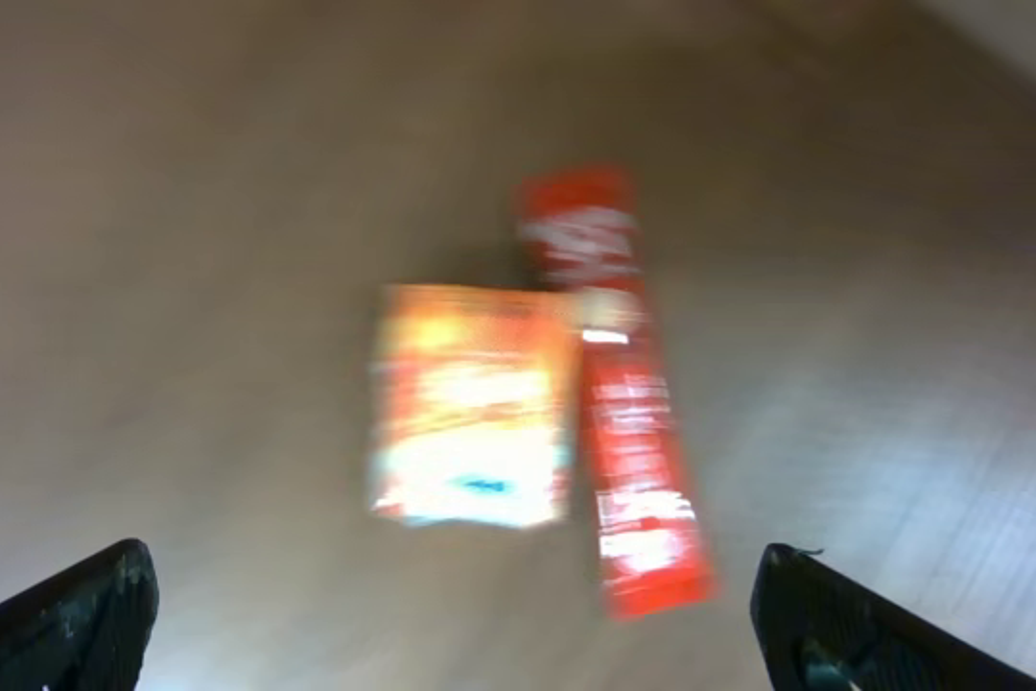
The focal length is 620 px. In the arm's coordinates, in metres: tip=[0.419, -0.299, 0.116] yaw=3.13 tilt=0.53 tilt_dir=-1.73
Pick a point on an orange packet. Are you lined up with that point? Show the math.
Orange packet: at (470, 402)
Where the gripper would land: (430, 486)
Offset right in the picture ≈ 0.012 m
Offset up in the picture ≈ 0.026 m
Picture right, in the arm's axes = (cos(yaw), sin(yaw)) = (cos(3.13), sin(3.13)) = (-1.000, 0.012)
Picture up, in the arm's axes = (-sin(yaw), cos(yaw)) = (-0.012, -1.000)
Move = offset right × picture right + offset up × picture up = 0.012 × (-1.000, 0.012) + 0.026 × (-0.012, -1.000) = (-0.012, -0.026) m
New position = tip + move = (0.419, -0.299) + (-0.012, -0.026) = (0.407, -0.325) m
Length of the move = √((-0.012)² + (-0.026)²) = 0.029 m
Lined up (within 0.02 m)? 0.029 ≥ 0.02, so no
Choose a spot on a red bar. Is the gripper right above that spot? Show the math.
Red bar: at (616, 415)
Where the gripper would land: (430, 486)
Offset right in the picture ≈ 0.065 m
Offset up in the picture ≈ 0.021 m
Picture right, in the arm's axes = (cos(yaw), sin(yaw)) = (cos(3.13), sin(3.13)) = (-1.000, 0.012)
Picture up, in the arm's axes = (-sin(yaw), cos(yaw)) = (-0.012, -1.000)
Move = offset right × picture right + offset up × picture up = 0.065 × (-1.000, 0.012) + 0.021 × (-0.012, -1.000) = (-0.065, -0.020) m
New position = tip + move = (0.419, -0.299) + (-0.065, -0.020) = (0.354, -0.319) m
Length of the move = √((-0.065)² + (-0.020)²) = 0.068 m
Lined up (within 0.02 m)? 0.068 ≥ 0.02, so no
